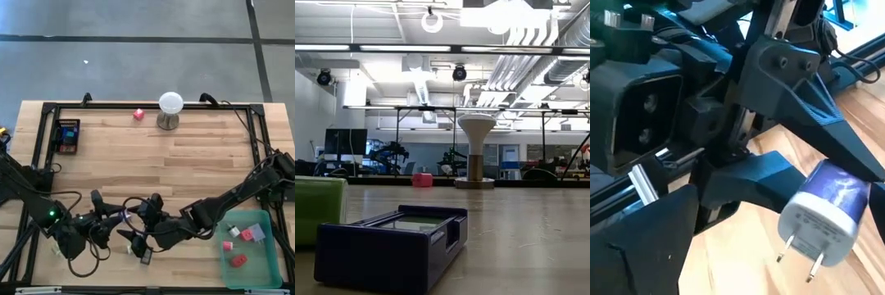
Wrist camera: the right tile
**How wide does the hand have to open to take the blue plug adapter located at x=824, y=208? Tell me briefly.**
Close to 2.9 centimeters.

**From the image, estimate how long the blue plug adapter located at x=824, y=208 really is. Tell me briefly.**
4.0 centimeters.

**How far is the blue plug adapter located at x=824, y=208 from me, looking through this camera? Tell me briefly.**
It's roughly 10.2 centimeters from the lens.

